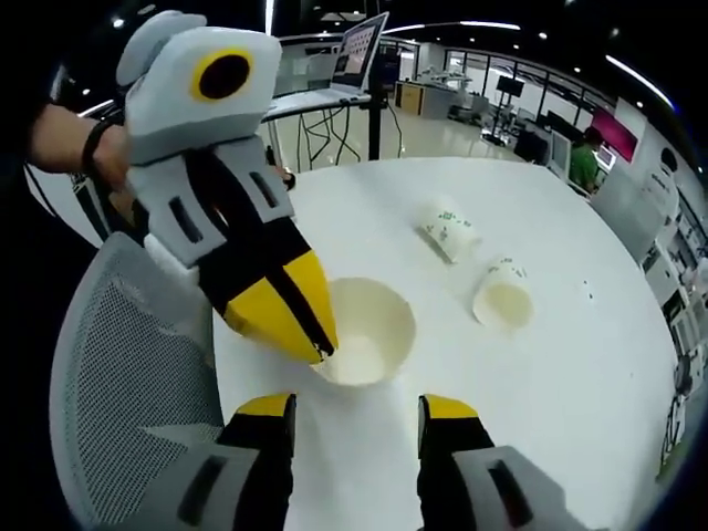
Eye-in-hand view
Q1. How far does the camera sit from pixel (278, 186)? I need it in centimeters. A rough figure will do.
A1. 12 cm.

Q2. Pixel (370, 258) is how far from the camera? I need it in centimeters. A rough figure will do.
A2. 31 cm.

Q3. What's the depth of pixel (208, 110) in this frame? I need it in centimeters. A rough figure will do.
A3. 7 cm.

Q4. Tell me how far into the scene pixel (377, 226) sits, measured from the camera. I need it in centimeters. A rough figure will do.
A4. 35 cm.

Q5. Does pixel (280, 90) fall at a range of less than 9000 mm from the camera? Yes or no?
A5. Yes.

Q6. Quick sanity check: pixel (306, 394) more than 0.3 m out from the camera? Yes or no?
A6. No.

